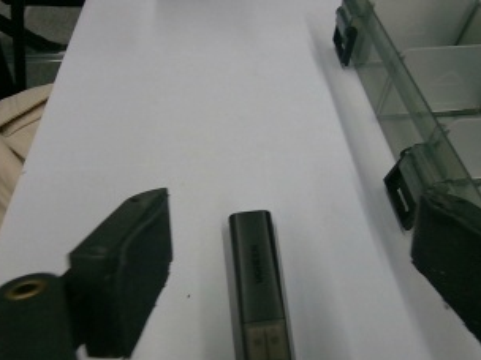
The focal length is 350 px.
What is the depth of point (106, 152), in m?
0.177
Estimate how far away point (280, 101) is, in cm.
20.2
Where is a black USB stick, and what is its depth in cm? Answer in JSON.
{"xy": [263, 326], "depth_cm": 12.2}
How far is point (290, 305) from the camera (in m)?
0.134
